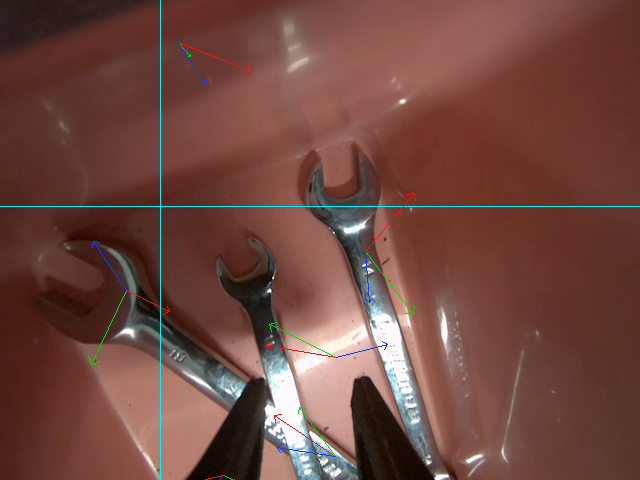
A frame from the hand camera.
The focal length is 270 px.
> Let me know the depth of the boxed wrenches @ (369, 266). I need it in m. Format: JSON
{"value_m": 0.113}
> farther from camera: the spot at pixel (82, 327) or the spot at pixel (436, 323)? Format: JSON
{"value": "spot at pixel (436, 323)"}
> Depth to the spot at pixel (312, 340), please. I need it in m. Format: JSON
{"value_m": 0.120}
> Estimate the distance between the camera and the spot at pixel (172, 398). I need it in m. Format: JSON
{"value_m": 0.116}
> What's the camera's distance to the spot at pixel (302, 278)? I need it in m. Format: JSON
{"value_m": 0.114}
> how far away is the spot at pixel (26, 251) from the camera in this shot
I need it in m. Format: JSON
{"value_m": 0.095}
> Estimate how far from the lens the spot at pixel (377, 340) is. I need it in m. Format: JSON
{"value_m": 0.121}
